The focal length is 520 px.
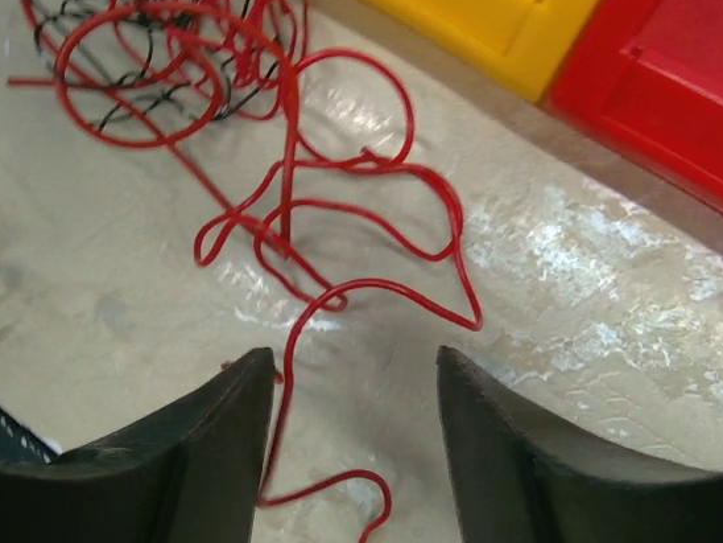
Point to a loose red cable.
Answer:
(321, 222)

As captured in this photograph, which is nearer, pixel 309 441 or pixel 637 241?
pixel 637 241

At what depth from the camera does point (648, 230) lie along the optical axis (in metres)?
0.182

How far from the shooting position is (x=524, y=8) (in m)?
0.150

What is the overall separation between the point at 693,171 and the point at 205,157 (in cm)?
17.5

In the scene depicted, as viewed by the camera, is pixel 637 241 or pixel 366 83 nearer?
pixel 637 241

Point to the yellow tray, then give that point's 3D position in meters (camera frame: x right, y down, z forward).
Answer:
(479, 11), at (0.035, -0.078, 0.159)

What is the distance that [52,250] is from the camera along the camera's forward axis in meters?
0.233

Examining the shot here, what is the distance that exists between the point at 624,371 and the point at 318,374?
0.113m

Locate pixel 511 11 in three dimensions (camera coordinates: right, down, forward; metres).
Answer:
(0.043, -0.075, 0.153)

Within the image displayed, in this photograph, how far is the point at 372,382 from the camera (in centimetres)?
20.0

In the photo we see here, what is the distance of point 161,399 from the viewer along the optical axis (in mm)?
219

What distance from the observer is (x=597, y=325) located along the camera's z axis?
0.604ft

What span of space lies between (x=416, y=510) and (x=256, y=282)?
11.0 cm

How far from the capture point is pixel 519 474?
75 mm

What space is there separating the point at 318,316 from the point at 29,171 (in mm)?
152

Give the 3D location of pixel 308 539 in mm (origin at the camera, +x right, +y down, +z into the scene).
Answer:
(-22, 108, 203)

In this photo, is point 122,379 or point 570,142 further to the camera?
point 122,379

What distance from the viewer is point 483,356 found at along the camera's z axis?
0.192 m
